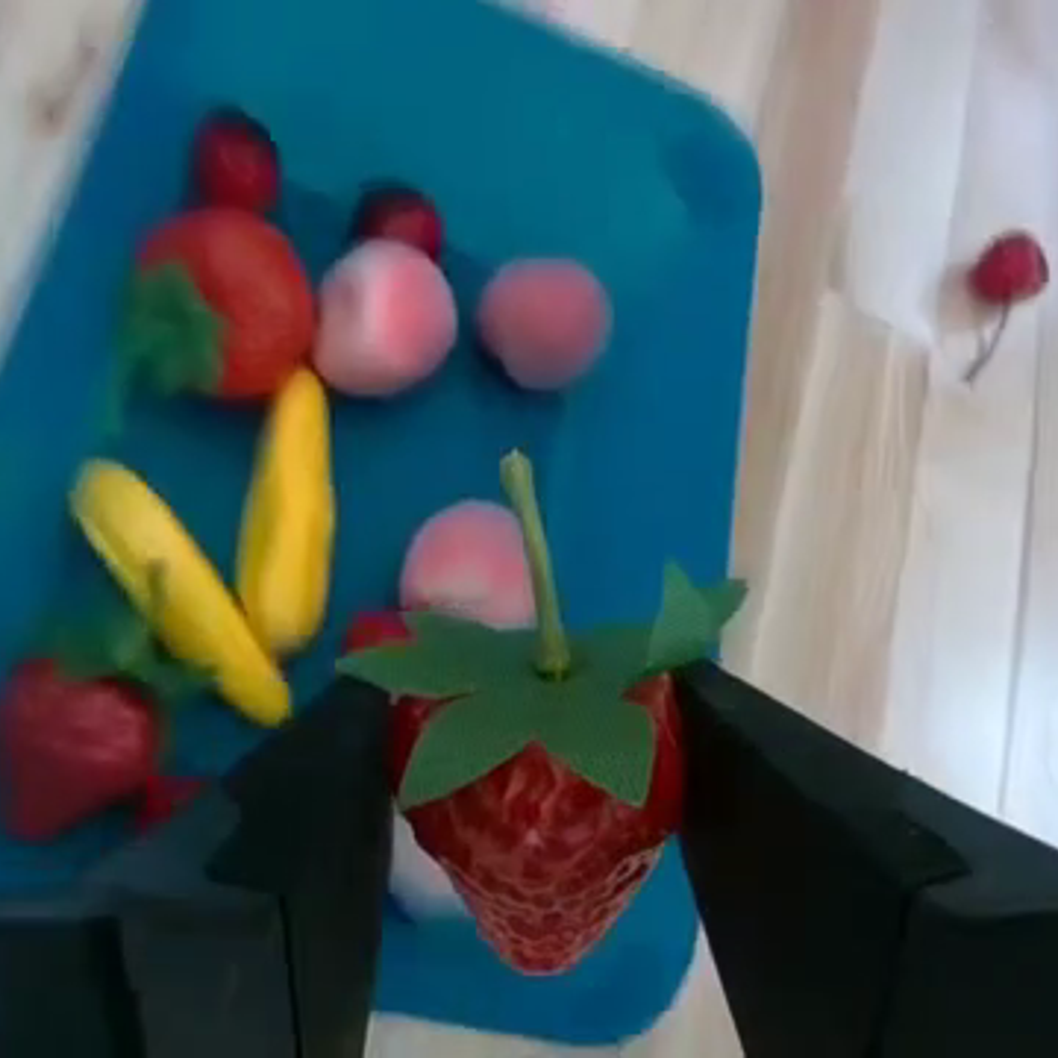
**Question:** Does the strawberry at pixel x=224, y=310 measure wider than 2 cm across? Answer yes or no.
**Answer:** Yes

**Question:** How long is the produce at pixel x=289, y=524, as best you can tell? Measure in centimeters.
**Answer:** 6.2 cm

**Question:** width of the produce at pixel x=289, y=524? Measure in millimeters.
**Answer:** 19 mm

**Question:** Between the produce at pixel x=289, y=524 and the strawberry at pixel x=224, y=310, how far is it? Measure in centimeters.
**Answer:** 4.5 cm

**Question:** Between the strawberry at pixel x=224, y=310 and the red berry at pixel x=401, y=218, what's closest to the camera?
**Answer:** The strawberry

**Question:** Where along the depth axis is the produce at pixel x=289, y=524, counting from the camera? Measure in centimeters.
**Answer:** 19.7 cm

